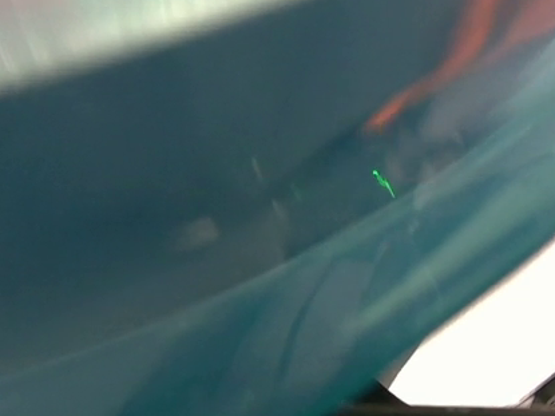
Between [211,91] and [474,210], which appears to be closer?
[211,91]

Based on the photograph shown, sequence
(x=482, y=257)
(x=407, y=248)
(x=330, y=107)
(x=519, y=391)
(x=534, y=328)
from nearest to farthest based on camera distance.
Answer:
1. (x=330, y=107)
2. (x=407, y=248)
3. (x=482, y=257)
4. (x=534, y=328)
5. (x=519, y=391)

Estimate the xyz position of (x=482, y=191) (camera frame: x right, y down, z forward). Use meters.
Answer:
(0.072, -0.006, 0.182)

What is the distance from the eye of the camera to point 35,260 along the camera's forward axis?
0.335 ft

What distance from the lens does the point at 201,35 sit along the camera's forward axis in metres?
0.099

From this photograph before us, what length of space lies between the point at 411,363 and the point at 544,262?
0.091 meters

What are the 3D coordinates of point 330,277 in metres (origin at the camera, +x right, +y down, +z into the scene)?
(0.016, 0.021, 0.157)

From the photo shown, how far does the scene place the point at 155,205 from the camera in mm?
111

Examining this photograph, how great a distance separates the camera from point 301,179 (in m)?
0.131

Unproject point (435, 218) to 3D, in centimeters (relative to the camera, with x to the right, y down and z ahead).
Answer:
(5.3, 0.4, 17.4)

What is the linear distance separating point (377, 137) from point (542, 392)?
0.346m

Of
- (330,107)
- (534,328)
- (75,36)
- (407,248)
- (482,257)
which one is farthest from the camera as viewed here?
(534,328)

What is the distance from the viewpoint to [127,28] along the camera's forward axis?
91 millimetres

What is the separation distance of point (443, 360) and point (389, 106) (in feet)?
0.527

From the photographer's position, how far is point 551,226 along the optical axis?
0.770ft

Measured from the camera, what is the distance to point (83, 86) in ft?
0.300

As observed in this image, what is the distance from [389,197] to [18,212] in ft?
0.324

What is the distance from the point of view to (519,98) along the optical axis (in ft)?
0.549

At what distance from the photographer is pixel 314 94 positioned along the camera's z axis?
0.395 ft

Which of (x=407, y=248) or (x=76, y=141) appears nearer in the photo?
(x=76, y=141)

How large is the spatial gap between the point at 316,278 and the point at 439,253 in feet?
0.189

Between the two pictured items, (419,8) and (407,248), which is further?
(407,248)
